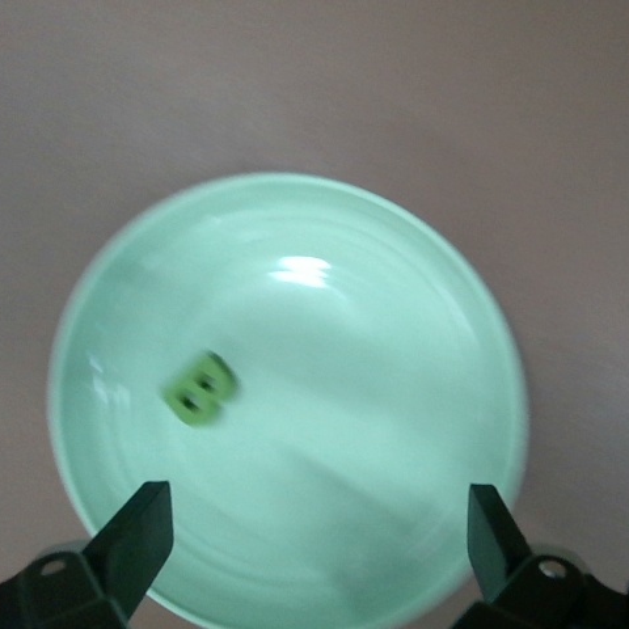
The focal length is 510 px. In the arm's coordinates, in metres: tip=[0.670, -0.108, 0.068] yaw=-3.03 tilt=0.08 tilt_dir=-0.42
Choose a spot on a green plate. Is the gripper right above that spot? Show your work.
Green plate: at (371, 399)
Where the gripper would land: (339, 449)
Offset right in the image ≈ 0.015 m
Offset up in the image ≈ 0.024 m
Image right, in the arm's axes = (cos(yaw), sin(yaw)) = (cos(-3.03), sin(-3.03)) = (-0.994, -0.111)
Image up, in the arm's axes = (-sin(yaw), cos(yaw)) = (0.111, -0.994)
Move = offset right * image right + offset up * image up = 0.015 * (-0.994, -0.111) + 0.024 * (0.111, -0.994) = (-0.012, -0.026) m
New position = tip + move = (0.670, -0.108) + (-0.012, -0.026) = (0.658, -0.134) m
Length of the move = sqrt((-0.012)^2 + (-0.026)^2) = 0.029 m
Lined up (within 0.02 m)? 0.029 >= 0.02, so no
